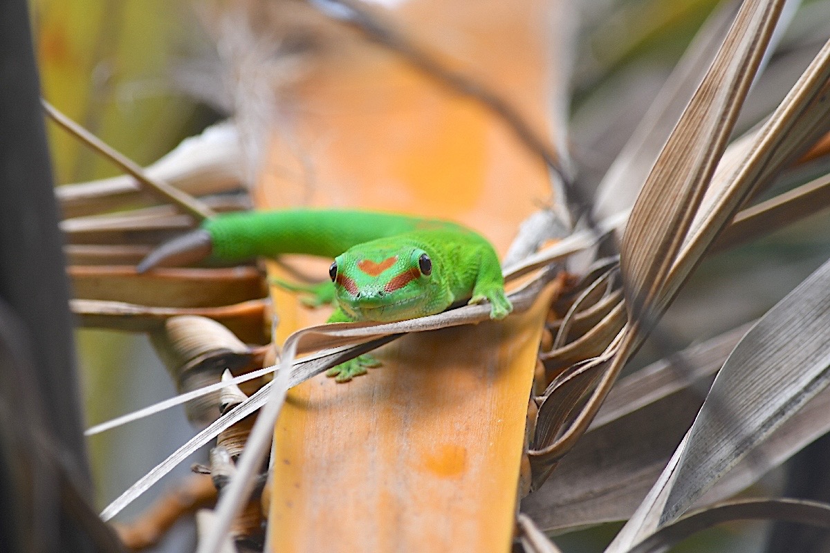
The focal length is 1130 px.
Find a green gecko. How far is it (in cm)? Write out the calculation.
Location: (360, 265)
Opposite edges: (153, 252), (502, 282)
Size in the image = sqrt((502 - 153)^2 + (282 - 252)^2) = 350 px
True size ≈ 8.0 cm
Depth = focal length * true size / size in the image = 1130 * 8.0 / 350 = 25.8 cm
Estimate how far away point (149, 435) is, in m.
0.309
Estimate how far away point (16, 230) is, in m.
0.153
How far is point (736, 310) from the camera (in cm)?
28.7
